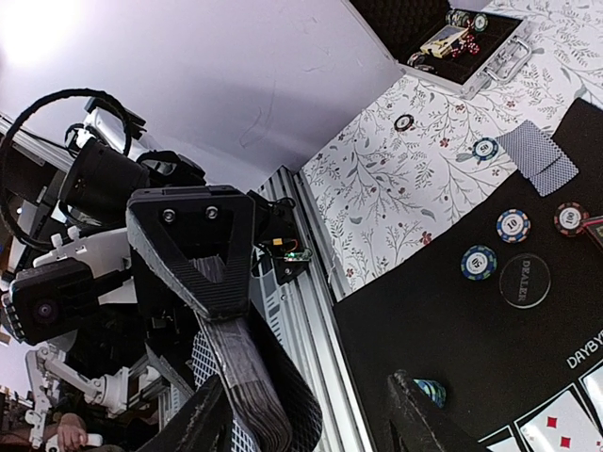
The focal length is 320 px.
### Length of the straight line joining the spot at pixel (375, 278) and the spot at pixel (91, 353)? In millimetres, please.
About 3202 millimetres apart.

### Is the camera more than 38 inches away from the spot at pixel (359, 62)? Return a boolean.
False

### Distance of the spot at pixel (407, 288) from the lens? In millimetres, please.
Its depth is about 392 millimetres.

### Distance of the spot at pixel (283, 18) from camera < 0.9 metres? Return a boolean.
True

